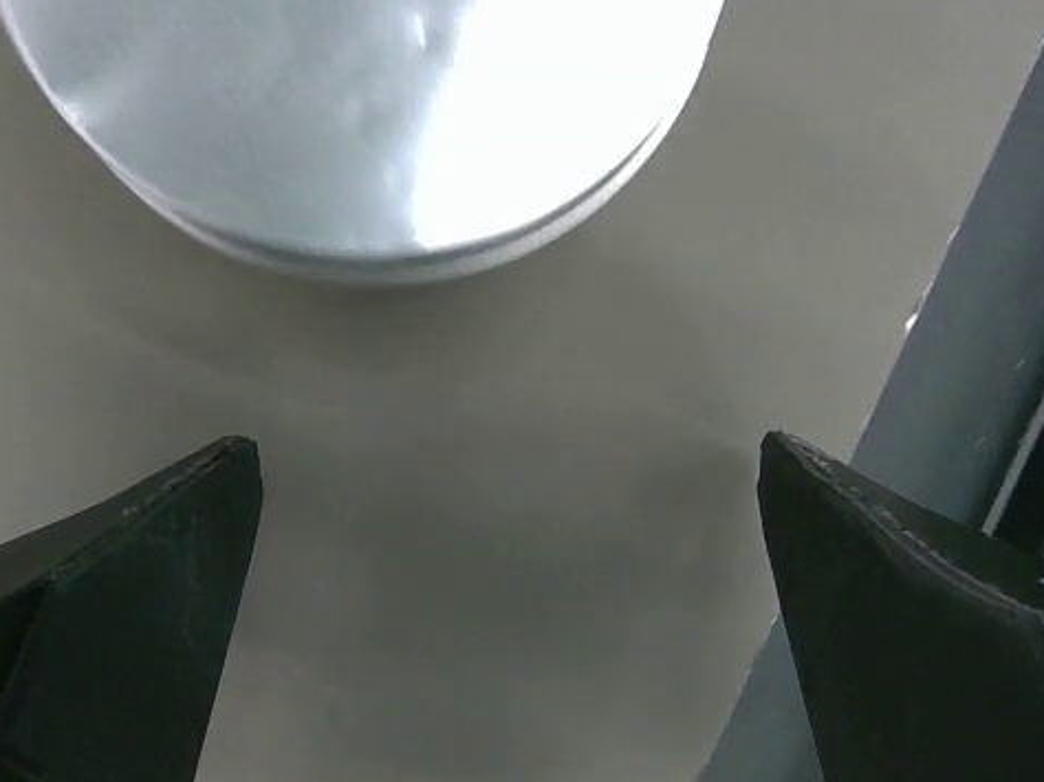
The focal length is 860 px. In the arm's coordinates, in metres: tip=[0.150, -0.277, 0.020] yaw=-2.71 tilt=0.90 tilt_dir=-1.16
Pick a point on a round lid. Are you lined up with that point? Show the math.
Round lid: pixel (368, 38)
Spot straight below the gripper: (505, 453)
Offset right in the picture ≈ -0.015 m
Offset up in the picture ≈ 0.050 m
Picture right, in the arm's axes = (cos(yaw), sin(yaw)) = (cos(-2.71), sin(-2.71)) = (-0.908, -0.418)
Picture up, in the arm's axes = (-sin(yaw), cos(yaw)) = (0.418, -0.908)
Move = offset right × picture right + offset up × picture up = -0.015 × (-0.908, -0.418) + 0.050 × (0.418, -0.908) = (0.035, -0.039) m
New position = tip + move = (0.150, -0.277) + (0.035, -0.039) = (0.185, -0.316) m
Distance to move = √(0.035² + (-0.039)²) = 0.052 m
Lined up (within 0.02 m)? 0.052 ≥ 0.02, so no
